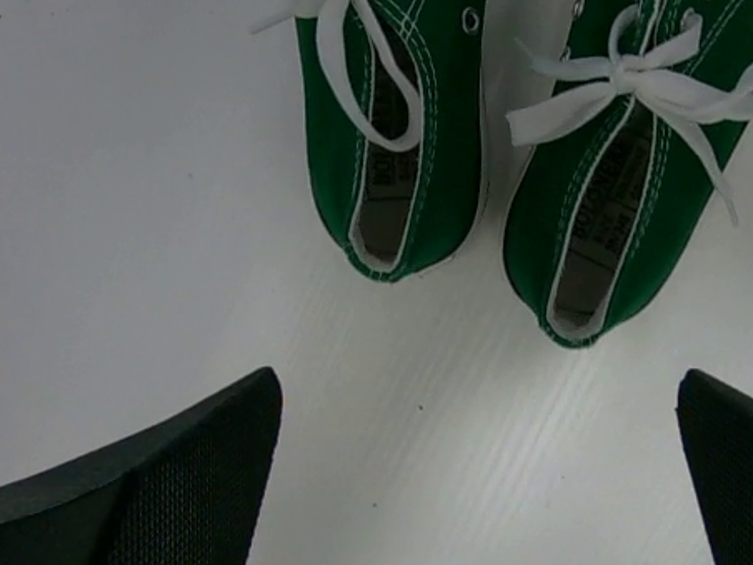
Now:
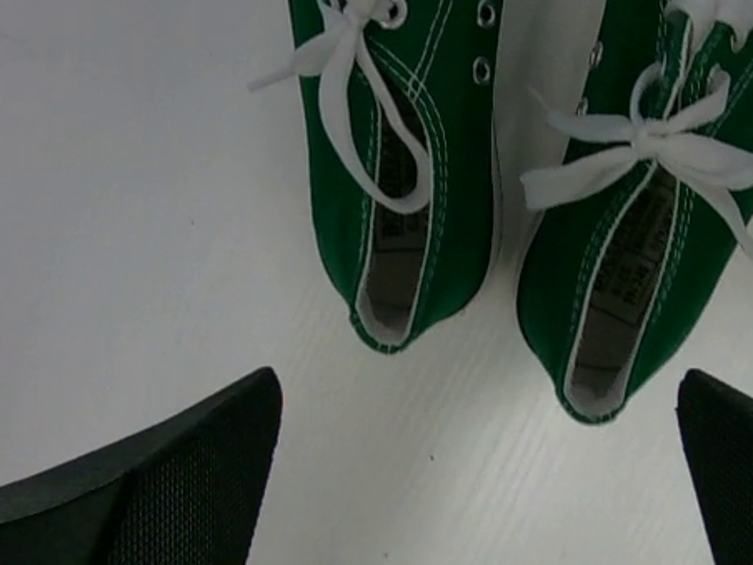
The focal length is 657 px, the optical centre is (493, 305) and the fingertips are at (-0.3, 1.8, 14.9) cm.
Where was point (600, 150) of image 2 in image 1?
[581, 85]
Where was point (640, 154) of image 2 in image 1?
[618, 89]
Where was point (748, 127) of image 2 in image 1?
[721, 73]
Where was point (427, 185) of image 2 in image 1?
[417, 125]
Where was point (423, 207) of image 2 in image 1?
[414, 147]
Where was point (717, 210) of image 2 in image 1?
[692, 149]
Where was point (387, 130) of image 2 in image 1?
[380, 72]
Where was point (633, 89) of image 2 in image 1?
[612, 28]
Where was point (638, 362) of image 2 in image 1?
[616, 295]
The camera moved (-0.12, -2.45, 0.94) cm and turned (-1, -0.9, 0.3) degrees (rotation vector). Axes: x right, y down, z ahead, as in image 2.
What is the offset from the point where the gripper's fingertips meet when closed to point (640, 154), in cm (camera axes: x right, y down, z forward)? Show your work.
In image 1: (618, 89)
Lens distortion: small
With the camera's turn undone = (618, 89) rotated by (1, 0.9, -0.3) degrees = (628, 75)
Disparity in y = 75 - 154 = -79 px
Pixels from centre = 75 - 305 = -230 px
Depth = (focal length * move down - pixels from centre * move ahead) / disparity = (657 * (-2.45) - (-230) * 0.94) / (-79) = (-1609.65 - (-216.2)) / (-79) = -1393.45 / (-79) = 17.6 cm
Right of the camera = (x - centre x) * depth / focal length = (640 - 493) * 17.6 / 657 = 3.9 cm
Down from the camera = (y - centre y) * depth / focal length = (154 - 305) * 17.6 / 657 = -4.0 cm
From the fingertips = (right, down, depth) - fingertips = (3.9, -4.0, 17.6) - (-0.3, 1.8, 14.9) = (4.2, -5.8, 2.7) cm
Would the fingertips close on that exact spot? no
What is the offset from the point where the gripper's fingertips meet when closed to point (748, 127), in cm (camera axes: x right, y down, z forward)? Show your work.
In image 1: (721, 73)
Lens distortion: small
With the camera's turn undone = (721, 73) rotated by (1, 0.9, -0.3) degrees = (733, 57)
Disparity in y = 57 - 127 = -70 px
Pixels from centre = 57 - 305 = -248 px
Depth = (focal length * move down - pixels from centre * move ahead) / disparity = (657 * (-2.45) - (-248) * 0.94) / (-70) = (-1609.65 - (-233.12)) / (-70) = -1376.53 / (-70) = 19.7 cm
Right of the camera = (x - centre x) * depth / focal length = (748 - 493) * 19.7 / 657 = 7.6 cm
Down from the camera = (y - centre y) * depth / focal length = (127 - 305) * 19.7 / 657 = -5.3 cm
From the fingertips = (right, down, depth) - fingertips = (7.6, -5.3, 19.7) - (-0.3, 1.8, 14.9) = (7.9, -7.1, 4.8) cm
Would the fingertips close on that exact spot? no
